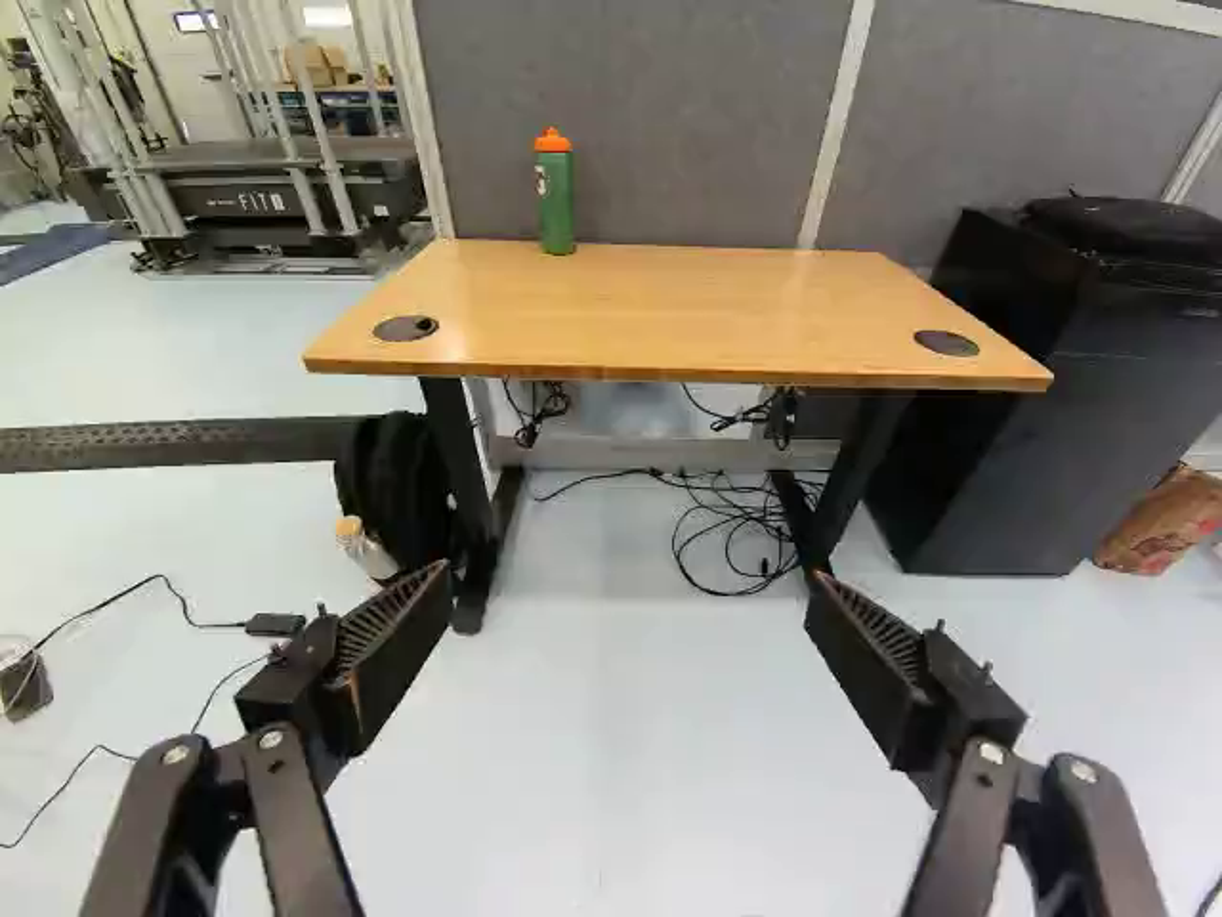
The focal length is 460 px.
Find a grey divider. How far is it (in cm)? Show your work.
Position in the image: (690, 104)
Endpoints: (436, 123), (821, 123)
Apparent span = 821 - 436 = 385 px
Actual span ~ 80.2 cm
Distance = focal length * actual span / apparent span = 460 * 80.2 / 385 = 95.8 cm
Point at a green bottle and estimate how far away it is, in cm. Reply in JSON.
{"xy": [554, 151], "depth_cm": 86.5}
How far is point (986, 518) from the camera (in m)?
1.08
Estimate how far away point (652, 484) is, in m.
1.47
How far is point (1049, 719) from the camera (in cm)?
96.7
